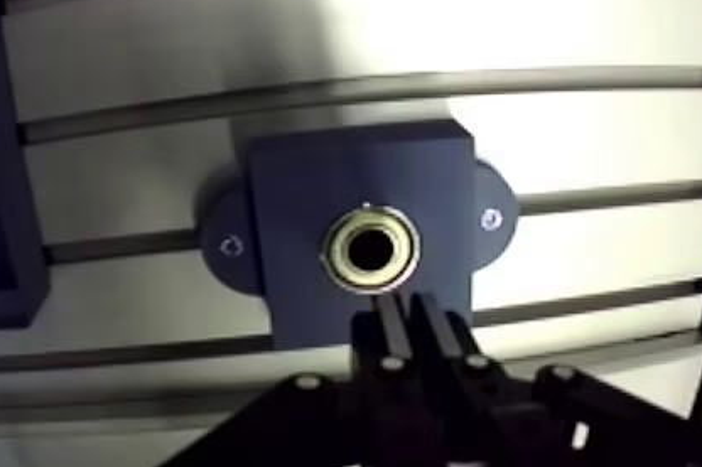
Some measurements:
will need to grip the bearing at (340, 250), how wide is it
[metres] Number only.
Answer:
0.033
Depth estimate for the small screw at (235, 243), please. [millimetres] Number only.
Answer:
236
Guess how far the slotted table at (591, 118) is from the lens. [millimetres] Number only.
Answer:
227
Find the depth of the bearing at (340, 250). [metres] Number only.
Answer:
0.220
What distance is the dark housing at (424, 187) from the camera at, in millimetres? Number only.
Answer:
212
